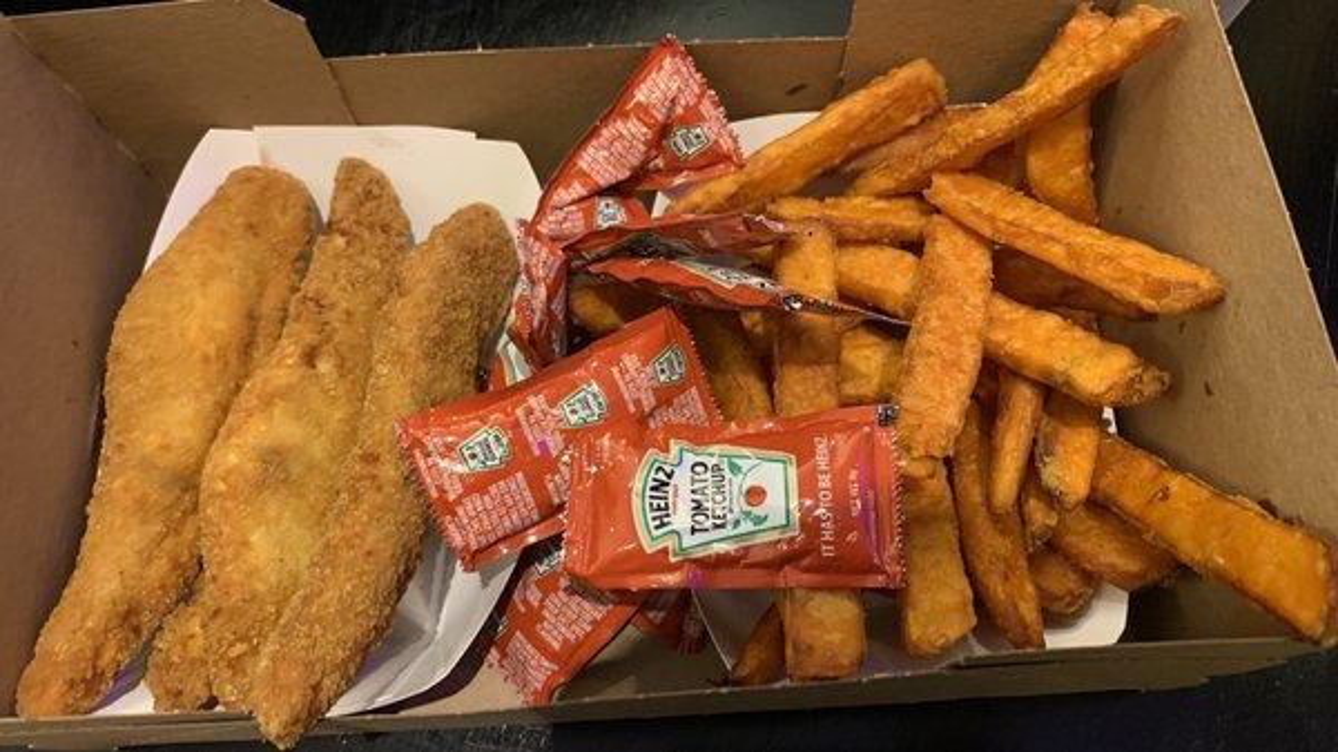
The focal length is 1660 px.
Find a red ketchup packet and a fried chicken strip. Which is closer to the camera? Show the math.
Red ketchup packet: at (739, 505), depth ≈ 36.4 cm
Fried chicken strip: at (295, 431), depth ≈ 40.8 cm
Depths: 36.4 < 40.8
Closer to the camera: red ketchup packet
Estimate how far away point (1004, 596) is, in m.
0.381
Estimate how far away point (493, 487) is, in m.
0.390
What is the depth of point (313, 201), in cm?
46.1
